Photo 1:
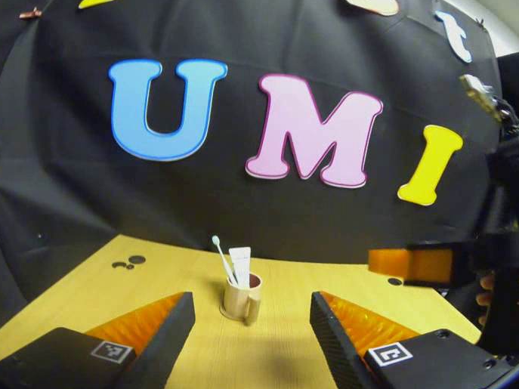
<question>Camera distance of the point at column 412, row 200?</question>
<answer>0.698 metres.</answer>
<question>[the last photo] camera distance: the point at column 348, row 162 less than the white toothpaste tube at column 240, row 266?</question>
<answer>Nope.</answer>
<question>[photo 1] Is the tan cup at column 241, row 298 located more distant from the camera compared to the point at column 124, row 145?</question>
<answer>Nope.</answer>
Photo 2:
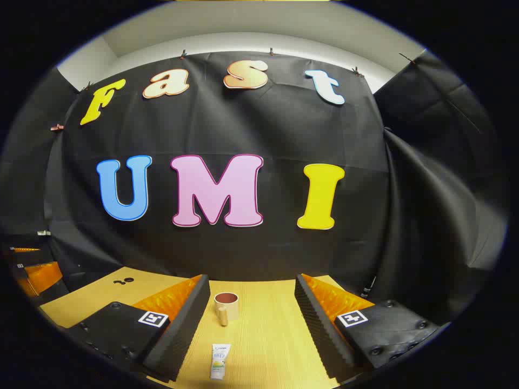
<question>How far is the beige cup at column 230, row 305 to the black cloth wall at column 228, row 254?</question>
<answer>0.292 metres.</answer>
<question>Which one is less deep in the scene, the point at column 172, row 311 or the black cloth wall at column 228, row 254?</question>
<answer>The point at column 172, row 311.</answer>
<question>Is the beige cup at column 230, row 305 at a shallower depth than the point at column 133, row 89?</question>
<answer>Yep.</answer>
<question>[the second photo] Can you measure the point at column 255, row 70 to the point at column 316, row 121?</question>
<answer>0.412 metres.</answer>
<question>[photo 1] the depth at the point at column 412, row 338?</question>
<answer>0.073 metres.</answer>
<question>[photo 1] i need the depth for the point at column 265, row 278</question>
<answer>0.680 metres.</answer>
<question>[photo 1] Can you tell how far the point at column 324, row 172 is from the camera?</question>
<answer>0.658 metres.</answer>
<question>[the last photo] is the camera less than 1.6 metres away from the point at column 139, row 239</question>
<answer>Yep.</answer>
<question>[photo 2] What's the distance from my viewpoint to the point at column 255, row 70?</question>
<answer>0.629 metres.</answer>
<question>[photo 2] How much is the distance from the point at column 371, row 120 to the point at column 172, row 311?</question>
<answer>1.030 metres.</answer>
